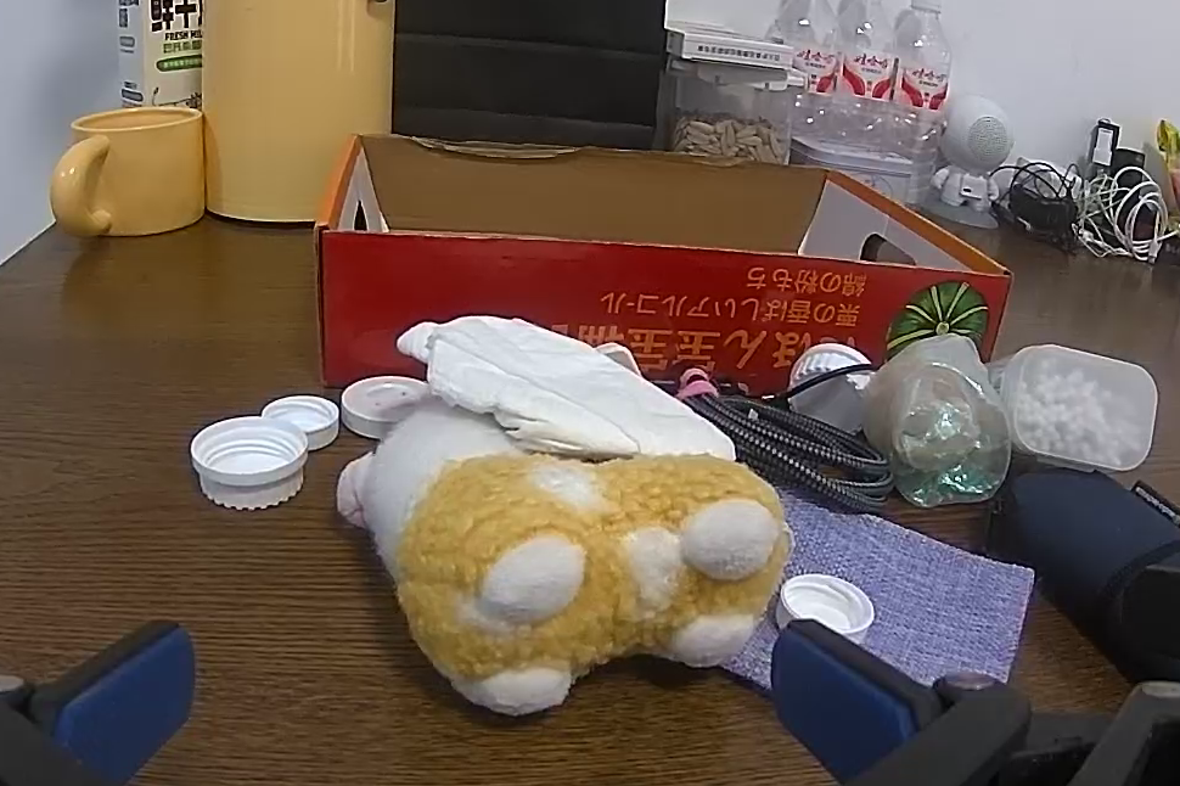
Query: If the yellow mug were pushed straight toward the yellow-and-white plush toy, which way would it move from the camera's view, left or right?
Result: right
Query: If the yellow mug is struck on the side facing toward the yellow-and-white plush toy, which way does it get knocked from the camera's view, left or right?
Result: left
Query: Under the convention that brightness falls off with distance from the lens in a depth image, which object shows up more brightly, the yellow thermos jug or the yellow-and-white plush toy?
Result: the yellow-and-white plush toy
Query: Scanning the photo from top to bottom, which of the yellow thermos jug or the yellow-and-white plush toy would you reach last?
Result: the yellow-and-white plush toy
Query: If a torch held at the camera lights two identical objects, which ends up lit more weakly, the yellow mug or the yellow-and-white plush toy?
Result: the yellow mug
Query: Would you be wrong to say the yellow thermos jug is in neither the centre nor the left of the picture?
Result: yes
